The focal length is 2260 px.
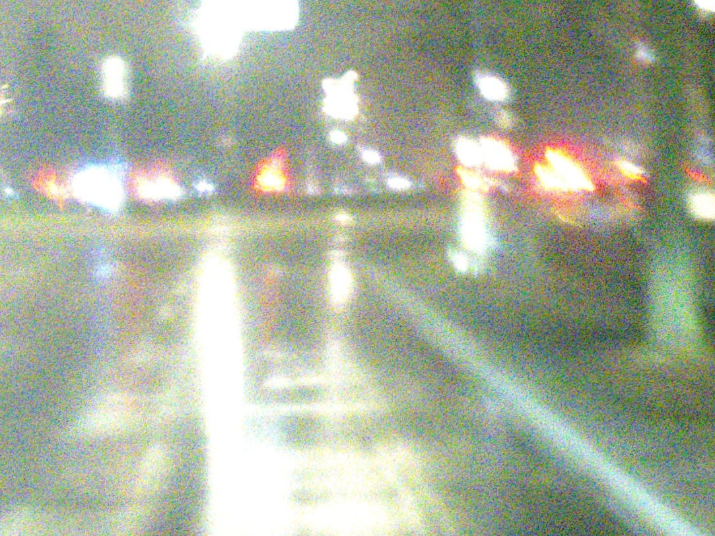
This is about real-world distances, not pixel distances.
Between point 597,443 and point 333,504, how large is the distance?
41049 millimetres

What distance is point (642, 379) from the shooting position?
17.2 m

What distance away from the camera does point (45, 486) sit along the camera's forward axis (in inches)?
480

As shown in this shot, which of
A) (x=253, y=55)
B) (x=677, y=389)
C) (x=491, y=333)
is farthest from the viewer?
(x=253, y=55)

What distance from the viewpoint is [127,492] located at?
11.8 m

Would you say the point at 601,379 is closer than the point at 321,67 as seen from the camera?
Yes

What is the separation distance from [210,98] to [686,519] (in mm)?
44123

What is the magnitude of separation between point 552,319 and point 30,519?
15189mm

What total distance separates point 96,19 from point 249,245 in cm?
648

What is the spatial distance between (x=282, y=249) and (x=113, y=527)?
4339cm

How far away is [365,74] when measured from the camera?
53836 mm

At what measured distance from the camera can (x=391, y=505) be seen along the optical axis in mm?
54206

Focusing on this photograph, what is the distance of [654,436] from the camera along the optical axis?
13246 mm

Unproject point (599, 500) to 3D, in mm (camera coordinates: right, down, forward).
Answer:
(1238, 1184, 11663)

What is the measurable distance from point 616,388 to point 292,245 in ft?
124

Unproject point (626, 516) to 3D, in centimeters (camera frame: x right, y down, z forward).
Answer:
(136, 125, 1153)

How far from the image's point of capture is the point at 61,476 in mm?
12703

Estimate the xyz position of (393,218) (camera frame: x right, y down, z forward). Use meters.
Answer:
(0.85, -1.18, 53.91)

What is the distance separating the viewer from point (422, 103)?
53788mm

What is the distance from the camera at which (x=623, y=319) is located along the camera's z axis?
81.9 ft

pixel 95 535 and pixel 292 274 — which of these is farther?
pixel 292 274

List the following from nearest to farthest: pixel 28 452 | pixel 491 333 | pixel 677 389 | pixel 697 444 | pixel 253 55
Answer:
pixel 697 444
pixel 28 452
pixel 677 389
pixel 491 333
pixel 253 55
